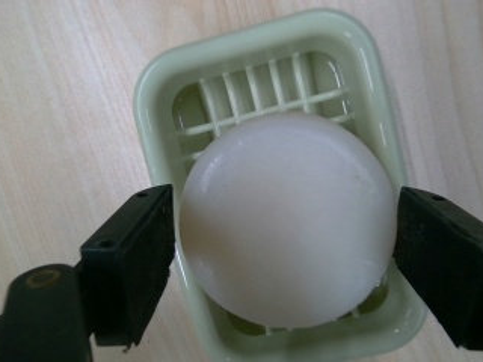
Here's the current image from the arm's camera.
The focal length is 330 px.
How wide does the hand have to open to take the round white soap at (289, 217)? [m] Something like 0.050 m.
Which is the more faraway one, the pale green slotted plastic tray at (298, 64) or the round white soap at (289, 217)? I'd go with the pale green slotted plastic tray.
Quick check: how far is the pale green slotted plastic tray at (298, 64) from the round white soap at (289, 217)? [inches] Straight line: 2.6 in.
